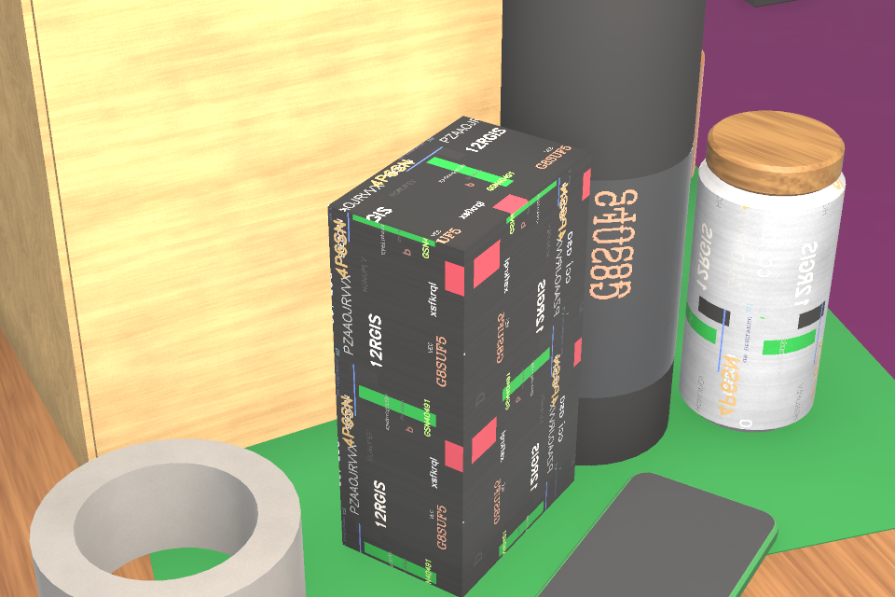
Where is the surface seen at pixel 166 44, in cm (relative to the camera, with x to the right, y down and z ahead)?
(-11.7, -10.5, 66.9)

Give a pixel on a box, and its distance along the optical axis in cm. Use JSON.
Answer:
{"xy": [458, 347], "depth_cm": 63.1}

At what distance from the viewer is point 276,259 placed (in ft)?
2.452

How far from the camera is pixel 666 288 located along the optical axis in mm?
744

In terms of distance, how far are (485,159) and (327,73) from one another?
0.092m

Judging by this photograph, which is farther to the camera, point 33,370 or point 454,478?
point 33,370

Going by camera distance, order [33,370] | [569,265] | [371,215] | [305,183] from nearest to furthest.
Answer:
[371,215] → [569,265] → [305,183] → [33,370]

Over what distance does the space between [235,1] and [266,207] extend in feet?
0.329

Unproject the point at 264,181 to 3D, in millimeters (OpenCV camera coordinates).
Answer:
(-82, -53, 724)

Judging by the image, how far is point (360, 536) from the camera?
2.358 feet

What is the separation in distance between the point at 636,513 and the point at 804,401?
0.388ft

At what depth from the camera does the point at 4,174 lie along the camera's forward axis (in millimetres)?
759

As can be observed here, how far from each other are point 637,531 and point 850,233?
194.9 cm

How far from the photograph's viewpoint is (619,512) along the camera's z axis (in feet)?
2.415

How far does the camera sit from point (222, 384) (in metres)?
0.766

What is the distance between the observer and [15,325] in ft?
2.749

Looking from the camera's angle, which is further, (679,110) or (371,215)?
(679,110)

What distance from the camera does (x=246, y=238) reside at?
734 millimetres
